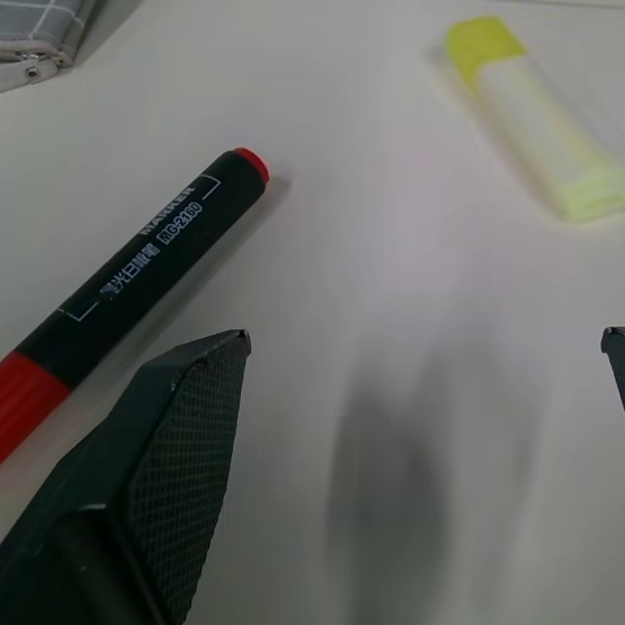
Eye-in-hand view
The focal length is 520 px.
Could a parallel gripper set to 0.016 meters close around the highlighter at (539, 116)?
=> Nope
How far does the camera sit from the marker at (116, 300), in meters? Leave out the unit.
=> 0.150
